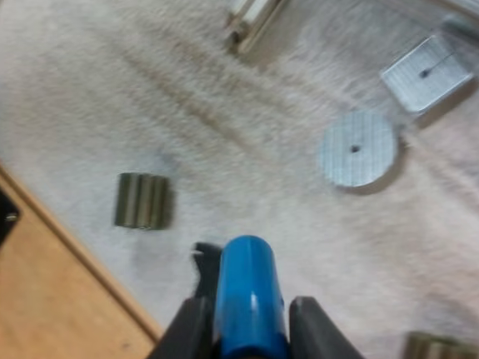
If a cursor that belongs on the metal fixture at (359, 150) sat on the smooth blue cylinder at (249, 326) instead, which way would it be off, left or right? Format: JSON
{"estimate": "left"}
With y measured downward from the top of the image, whose center has the lower y number, the smooth blue cylinder at (249, 326) or the metal fixture? Format: JSON
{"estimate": "the metal fixture"}
If this photo were rotated 90 degrees counterclockwise, would the smooth blue cylinder at (249, 326) be above or below the metal fixture? Format: JSON
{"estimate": "below"}
First claim: the smooth blue cylinder at (249, 326) is closer to the camera than the metal fixture. Second claim: the metal fixture is closer to the camera than the smooth blue cylinder at (249, 326). Which should be accepted, the second claim or the first claim? Format: JSON
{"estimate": "the first claim"}
